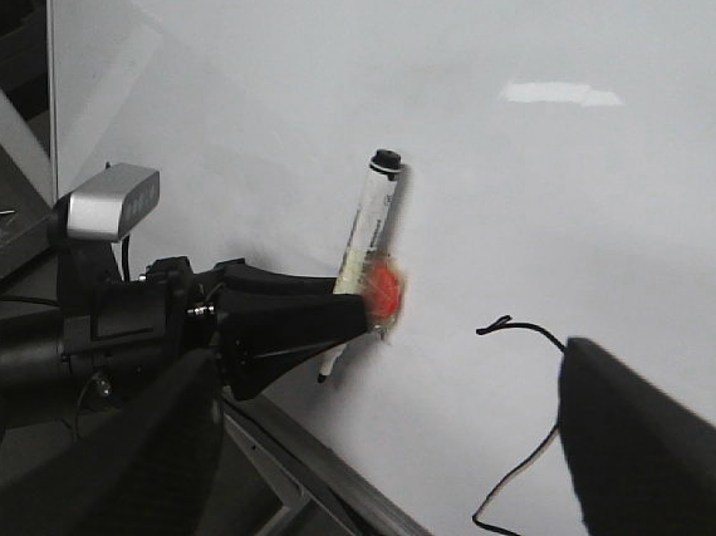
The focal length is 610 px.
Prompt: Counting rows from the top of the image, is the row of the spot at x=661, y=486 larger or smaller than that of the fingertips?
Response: larger

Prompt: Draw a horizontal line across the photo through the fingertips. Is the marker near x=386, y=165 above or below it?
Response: above

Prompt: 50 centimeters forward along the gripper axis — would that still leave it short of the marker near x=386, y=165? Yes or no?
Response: no

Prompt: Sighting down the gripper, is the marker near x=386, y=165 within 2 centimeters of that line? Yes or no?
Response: yes

